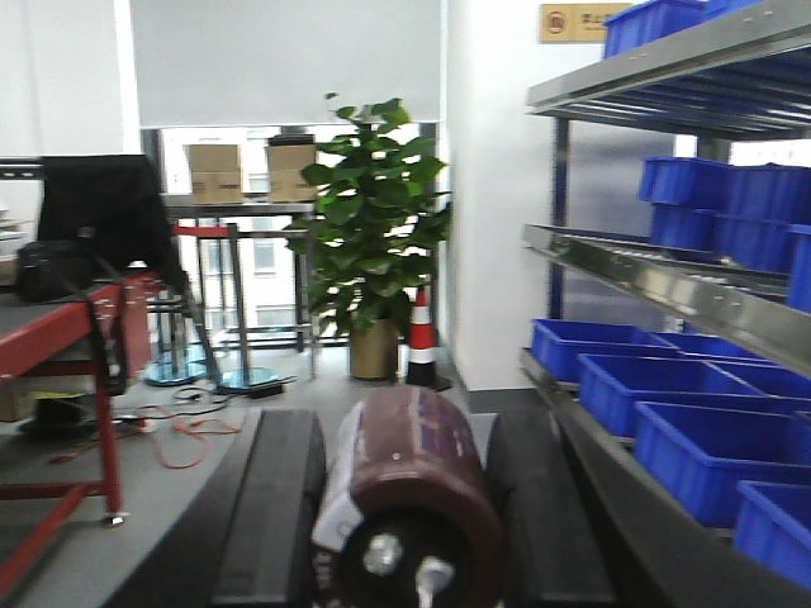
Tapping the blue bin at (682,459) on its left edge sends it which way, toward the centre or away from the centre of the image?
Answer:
away from the centre
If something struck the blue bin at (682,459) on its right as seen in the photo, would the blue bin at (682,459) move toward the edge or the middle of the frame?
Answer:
the middle
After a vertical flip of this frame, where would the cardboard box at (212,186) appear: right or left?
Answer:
left
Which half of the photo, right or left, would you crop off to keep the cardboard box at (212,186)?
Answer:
right
